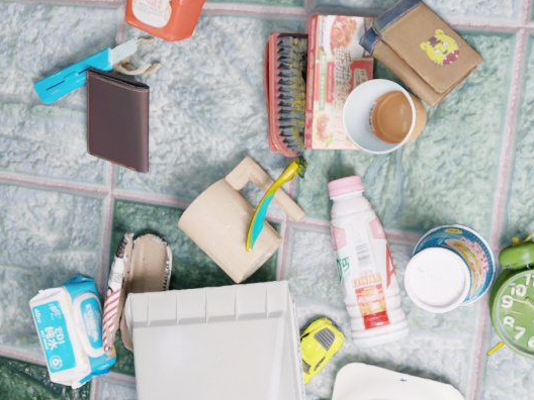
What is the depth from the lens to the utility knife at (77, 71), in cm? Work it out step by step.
Edge pixels: (37, 95), (139, 44)
Real size across the line of sight: about 14.7 cm
Size in the image = sqrt((139 - 37)^2 + (95 - 44)^2) = 114 px
Focal length: about 930 px
Depth = focal length * real size / size in the image = 930 * 14.7 / 114 = 119.9 cm
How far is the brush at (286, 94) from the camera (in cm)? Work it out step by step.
Edge pixels: (287, 32), (284, 155)
Real size across the line of sight: about 14.7 cm
Size in the image = sqrt((287 - 284)^2 + (155 - 32)^2) = 123 px
Depth = focal length * real size / size in the image = 930 * 14.7 / 123 = 111.1 cm
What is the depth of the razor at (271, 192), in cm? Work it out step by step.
Edge pixels: (304, 156), (244, 244)
Real size across the line of sight: about 12.5 cm
Size in the image = sqrt((304 - 244)^2 + (244 - 156)^2) = 107 px
Depth = focal length * real size / size in the image = 930 * 12.5 / 107 = 108.6 cm
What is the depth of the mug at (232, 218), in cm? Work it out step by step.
Edge pixels: (273, 178), (201, 250)
Real size across the line of sight: about 12.4 cm
Size in the image = sqrt((273 - 201)^2 + (250 - 178)^2) = 102 px
Depth = focal length * real size / size in the image = 930 * 12.4 / 102 = 113.1 cm
